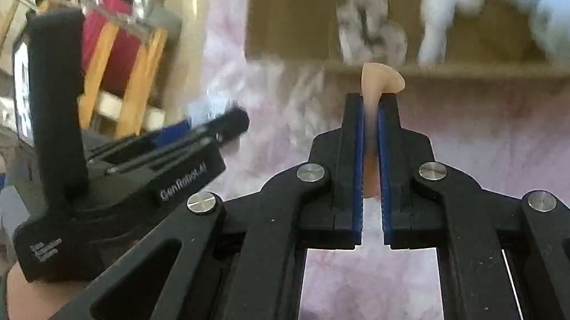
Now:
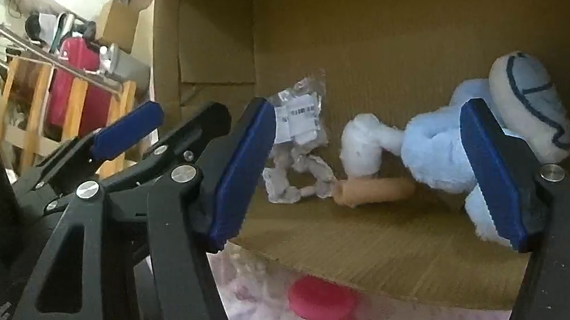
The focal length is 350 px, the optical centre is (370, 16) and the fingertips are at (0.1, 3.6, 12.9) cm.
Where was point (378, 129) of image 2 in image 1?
out of view
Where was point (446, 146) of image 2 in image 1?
out of view
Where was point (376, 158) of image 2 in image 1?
[452, 7]
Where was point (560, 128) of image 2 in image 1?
out of view
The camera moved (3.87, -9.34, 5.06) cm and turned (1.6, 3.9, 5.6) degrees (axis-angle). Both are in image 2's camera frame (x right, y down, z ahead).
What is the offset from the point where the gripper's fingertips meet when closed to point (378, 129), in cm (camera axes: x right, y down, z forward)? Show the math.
Match in image 1: out of view, so can't triangulate
Depth by eye ≈ 21.7 cm
Right of the camera ≈ 0.5 cm
Down from the camera ≈ 7.3 cm
From the fingertips = (right, down, depth) - fingertips = (0.5, 7.3, 21.7) - (0.1, 3.6, 12.9) = (0.4, 3.7, 8.8) cm
Between the fingers? no
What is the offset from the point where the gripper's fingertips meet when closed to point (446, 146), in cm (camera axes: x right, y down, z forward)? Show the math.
Match in image 1: out of view, so can't triangulate
Depth by eye ≈ 15.4 cm
Right of the camera ≈ 3.6 cm
Down from the camera ≈ 6.2 cm
From the fingertips = (right, down, depth) - fingertips = (3.6, 6.2, 15.4) - (0.1, 3.6, 12.9) = (3.5, 2.6, 2.5) cm
Between the fingers? no
